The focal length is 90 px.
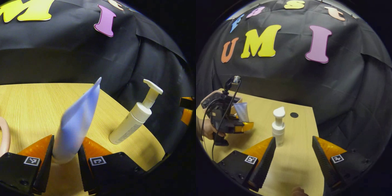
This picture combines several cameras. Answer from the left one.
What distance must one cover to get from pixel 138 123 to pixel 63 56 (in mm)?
366

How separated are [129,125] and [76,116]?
0.15 metres

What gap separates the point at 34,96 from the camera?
0.23 meters

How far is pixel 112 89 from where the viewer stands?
0.67 metres

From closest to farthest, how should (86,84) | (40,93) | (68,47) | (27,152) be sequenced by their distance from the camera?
1. (27,152)
2. (40,93)
3. (68,47)
4. (86,84)

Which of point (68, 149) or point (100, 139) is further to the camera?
point (100, 139)

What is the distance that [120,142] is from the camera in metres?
0.20

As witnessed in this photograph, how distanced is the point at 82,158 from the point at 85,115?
0.191 feet

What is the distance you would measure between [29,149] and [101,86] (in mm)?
548

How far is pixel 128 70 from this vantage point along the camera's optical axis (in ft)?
2.19

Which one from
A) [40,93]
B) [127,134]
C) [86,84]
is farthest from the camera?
[86,84]

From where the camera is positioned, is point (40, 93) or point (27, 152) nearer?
point (27, 152)

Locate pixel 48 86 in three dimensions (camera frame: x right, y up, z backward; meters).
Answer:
(-0.201, 0.059, -0.314)

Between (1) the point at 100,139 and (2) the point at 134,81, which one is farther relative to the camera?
(2) the point at 134,81

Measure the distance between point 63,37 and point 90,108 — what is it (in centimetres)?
35.0

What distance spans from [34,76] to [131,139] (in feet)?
1.49

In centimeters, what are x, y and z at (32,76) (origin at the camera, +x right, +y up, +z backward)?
(-25.7, 10.3, -26.7)

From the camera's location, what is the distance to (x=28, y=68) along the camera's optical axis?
0.765 feet

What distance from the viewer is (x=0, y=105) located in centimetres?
12.7

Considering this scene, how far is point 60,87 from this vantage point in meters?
0.35

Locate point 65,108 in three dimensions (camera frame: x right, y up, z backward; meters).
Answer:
(-0.098, -0.036, -0.247)

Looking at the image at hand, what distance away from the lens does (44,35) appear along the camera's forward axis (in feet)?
0.64

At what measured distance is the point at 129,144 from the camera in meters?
0.23
